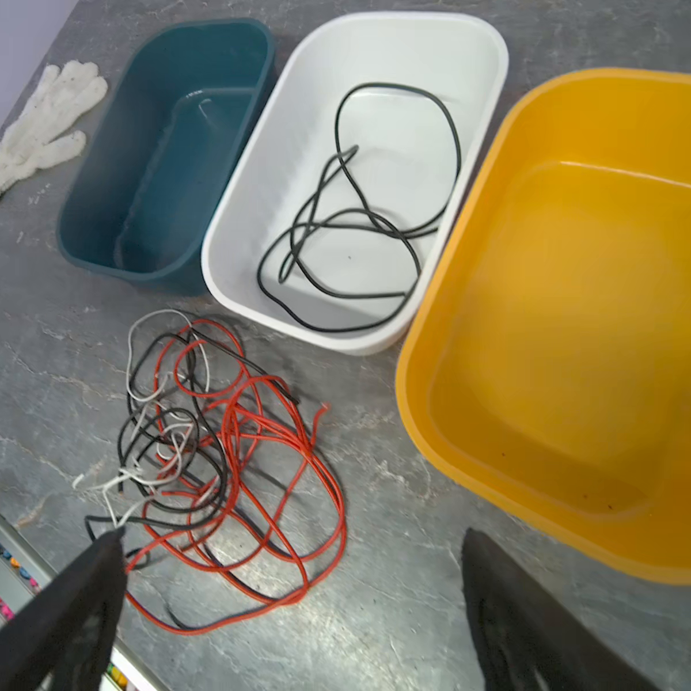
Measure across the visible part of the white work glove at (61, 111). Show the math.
Real span ≈ 18.0 cm
Opposite edges: (16, 181), (93, 63)
Apparent span = √((93 - 16)² + (181 - 63)²) = 141 px
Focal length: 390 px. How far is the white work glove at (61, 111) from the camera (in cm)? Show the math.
Depth = focal length × real span / apparent span = 390 × 18.0 / 141 = 49.8 cm
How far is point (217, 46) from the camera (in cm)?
37.7
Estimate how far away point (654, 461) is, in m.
0.22
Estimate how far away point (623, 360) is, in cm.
23.9
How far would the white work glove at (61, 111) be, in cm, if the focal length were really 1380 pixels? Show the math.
Depth = focal length × real span / apparent span = 1380 × 18.0 / 141 = 176.2 cm
